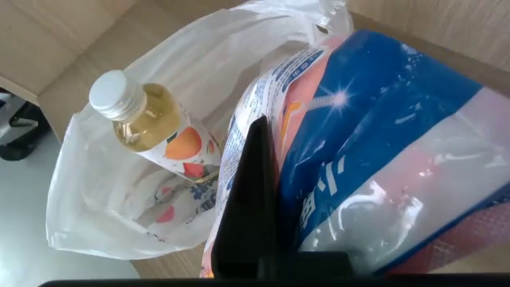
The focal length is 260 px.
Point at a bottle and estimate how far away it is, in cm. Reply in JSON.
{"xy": [156, 130], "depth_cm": 23.4}
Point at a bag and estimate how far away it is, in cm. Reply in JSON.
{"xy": [112, 190], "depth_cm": 33.8}
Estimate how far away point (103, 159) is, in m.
0.289
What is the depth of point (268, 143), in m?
0.096
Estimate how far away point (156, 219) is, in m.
0.334
